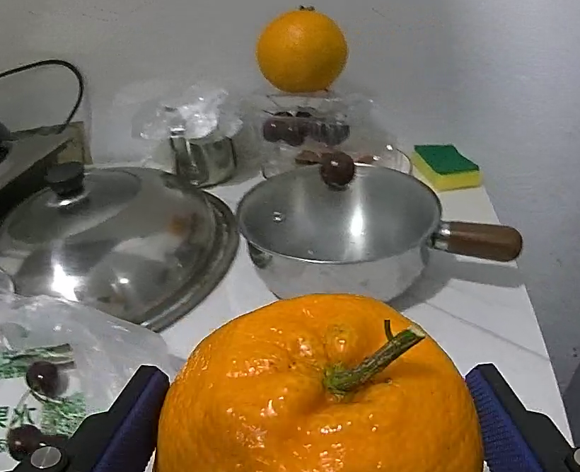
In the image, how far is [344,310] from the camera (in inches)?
3.99

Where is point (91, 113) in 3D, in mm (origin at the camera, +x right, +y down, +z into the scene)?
(-330, -203, 651)

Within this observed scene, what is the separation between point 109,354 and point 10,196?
367 millimetres

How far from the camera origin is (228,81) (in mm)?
586

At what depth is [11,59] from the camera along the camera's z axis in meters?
0.62

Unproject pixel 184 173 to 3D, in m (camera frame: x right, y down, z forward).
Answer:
(-0.136, -0.081, 0.549)

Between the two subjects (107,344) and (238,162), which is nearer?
(107,344)

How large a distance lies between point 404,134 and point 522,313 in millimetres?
331

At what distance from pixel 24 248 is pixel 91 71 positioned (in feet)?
1.26

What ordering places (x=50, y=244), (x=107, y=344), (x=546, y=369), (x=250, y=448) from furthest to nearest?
(x=50, y=244)
(x=546, y=369)
(x=107, y=344)
(x=250, y=448)

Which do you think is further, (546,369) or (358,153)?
(358,153)

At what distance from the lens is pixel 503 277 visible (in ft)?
1.18

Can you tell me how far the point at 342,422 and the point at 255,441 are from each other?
17mm

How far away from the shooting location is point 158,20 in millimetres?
554

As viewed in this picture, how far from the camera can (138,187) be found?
42.0 cm

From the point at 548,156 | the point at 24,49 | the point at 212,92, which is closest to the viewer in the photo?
the point at 212,92

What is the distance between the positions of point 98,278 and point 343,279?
7.99 inches

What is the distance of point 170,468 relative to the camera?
0.274 ft

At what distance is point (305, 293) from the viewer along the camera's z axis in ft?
1.05

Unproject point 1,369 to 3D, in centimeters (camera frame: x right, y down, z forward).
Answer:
(-24.2, 10.8, 29.4)

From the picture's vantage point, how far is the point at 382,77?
542 millimetres

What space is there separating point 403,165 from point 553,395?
35.6 cm

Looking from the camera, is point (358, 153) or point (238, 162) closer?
point (358, 153)
